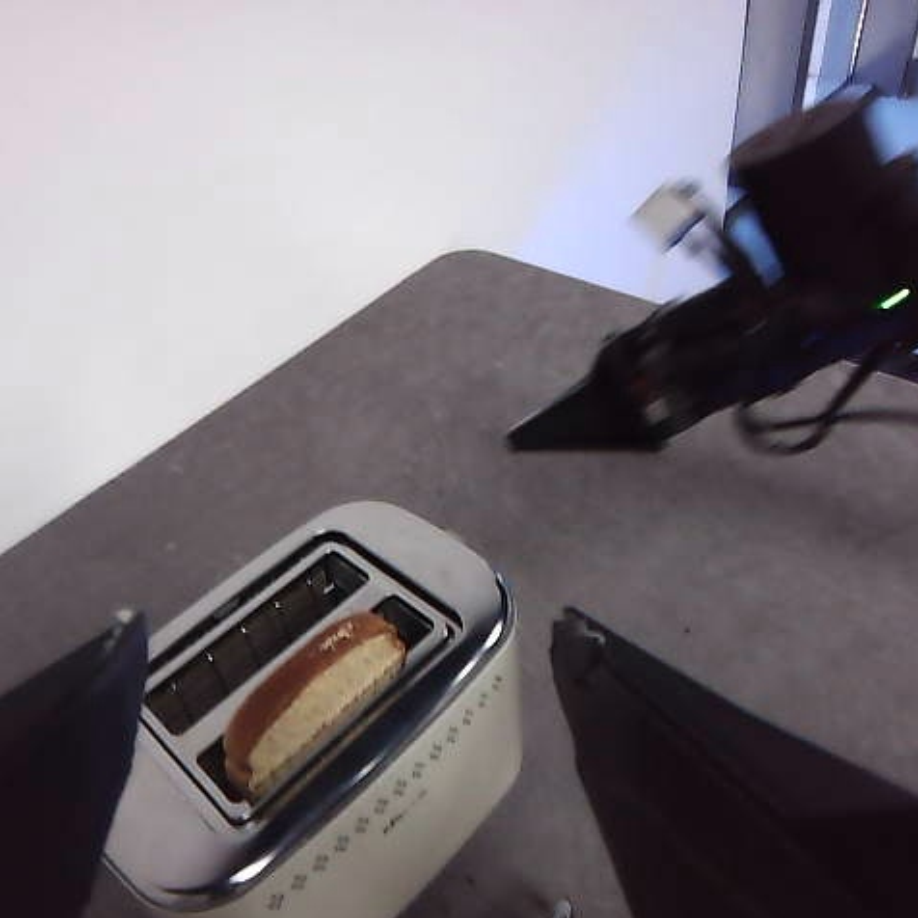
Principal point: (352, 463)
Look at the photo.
camera frame (x right, y down, z forward): where is the toaster relative to the fingertip point, in millimeters? -> (-2, 157, 299)
How far is the bread from the closed-fingertip point along each camera axis (x right, y down, z forward)? Report x, y, z in millimeters, measured from the fingertips. -> (-4, 70, 286)
